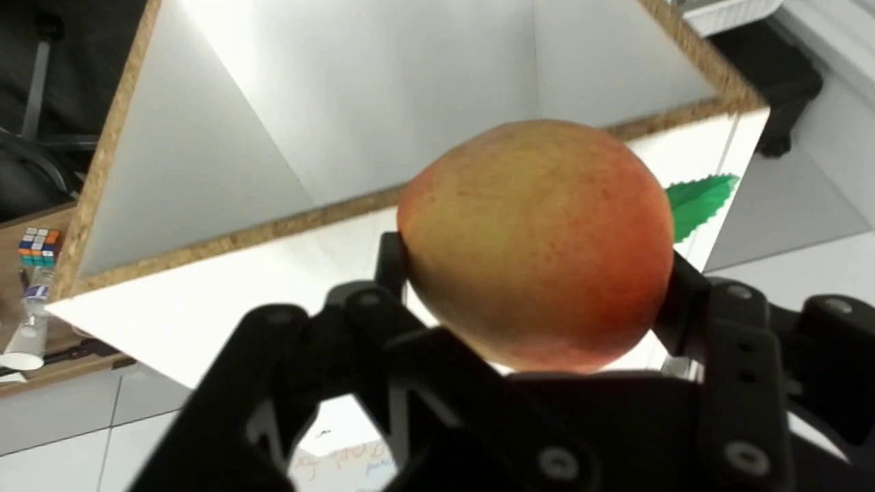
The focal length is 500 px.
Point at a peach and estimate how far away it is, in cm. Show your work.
Pixel: (537, 245)
Edges: (439, 321), (651, 172)
Apparent span = sqrt((651 - 439)^2 + (321 - 172)^2) = 259 px
Physical span ≈ 7.1 cm
Distance = focal length * physical span / apparent span = 500 * 7.1 / 259 = 13.7 cm
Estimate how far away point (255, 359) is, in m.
0.096
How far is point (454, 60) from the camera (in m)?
0.471
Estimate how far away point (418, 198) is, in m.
0.147
